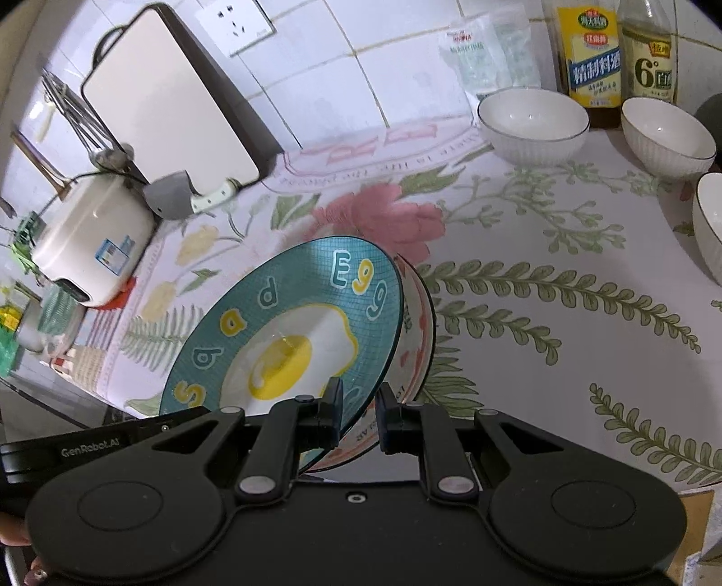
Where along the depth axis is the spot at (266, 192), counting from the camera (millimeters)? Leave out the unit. 468
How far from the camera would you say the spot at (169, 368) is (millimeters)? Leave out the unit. 374
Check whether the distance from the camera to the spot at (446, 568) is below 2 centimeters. nope
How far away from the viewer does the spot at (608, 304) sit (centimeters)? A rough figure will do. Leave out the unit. 20
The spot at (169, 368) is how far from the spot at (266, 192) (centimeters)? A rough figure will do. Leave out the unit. 29
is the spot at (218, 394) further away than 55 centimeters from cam nope
